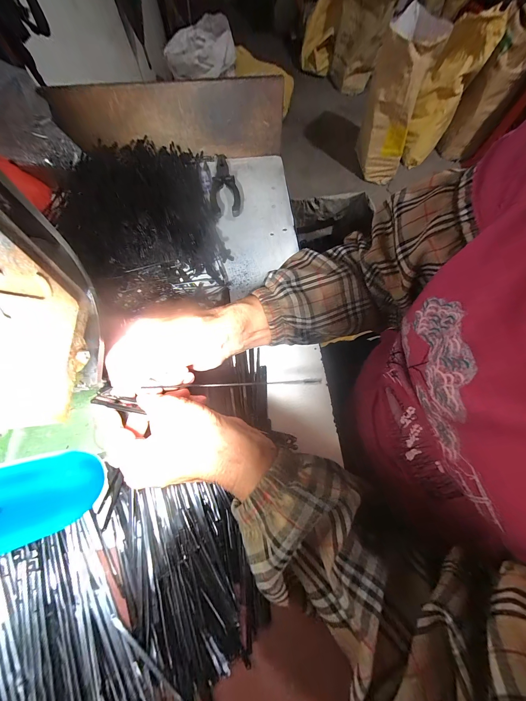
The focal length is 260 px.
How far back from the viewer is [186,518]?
0.781ft

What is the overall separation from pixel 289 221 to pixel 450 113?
2117 millimetres

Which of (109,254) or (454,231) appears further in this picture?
(109,254)

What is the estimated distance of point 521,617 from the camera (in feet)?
0.43

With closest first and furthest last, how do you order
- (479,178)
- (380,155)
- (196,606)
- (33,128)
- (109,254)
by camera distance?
1. (479,178)
2. (196,606)
3. (109,254)
4. (33,128)
5. (380,155)

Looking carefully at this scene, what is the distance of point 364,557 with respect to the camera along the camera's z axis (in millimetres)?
166

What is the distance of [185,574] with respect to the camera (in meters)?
0.23

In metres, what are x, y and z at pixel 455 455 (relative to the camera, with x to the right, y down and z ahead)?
(0.153, 0.084, 0.206)

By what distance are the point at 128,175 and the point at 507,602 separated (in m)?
0.58

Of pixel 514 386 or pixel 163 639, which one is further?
pixel 163 639

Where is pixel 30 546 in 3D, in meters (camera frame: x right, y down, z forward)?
(-0.204, 0.173, 0.228)

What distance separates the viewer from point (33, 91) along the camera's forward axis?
38.8 cm

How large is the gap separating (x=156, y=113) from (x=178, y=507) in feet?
1.98

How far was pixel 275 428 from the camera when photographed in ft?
0.95

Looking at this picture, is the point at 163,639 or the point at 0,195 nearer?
the point at 0,195

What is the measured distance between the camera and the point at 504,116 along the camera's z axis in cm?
160.4

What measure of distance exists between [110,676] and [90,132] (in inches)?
28.39

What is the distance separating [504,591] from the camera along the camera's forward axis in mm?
143

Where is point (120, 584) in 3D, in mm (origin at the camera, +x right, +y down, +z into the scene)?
(-128, 210, 232)

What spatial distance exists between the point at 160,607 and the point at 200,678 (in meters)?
0.06

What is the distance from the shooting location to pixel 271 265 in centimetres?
38.8

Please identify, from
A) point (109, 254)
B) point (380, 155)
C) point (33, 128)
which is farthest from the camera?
point (380, 155)

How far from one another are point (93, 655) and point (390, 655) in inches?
8.86
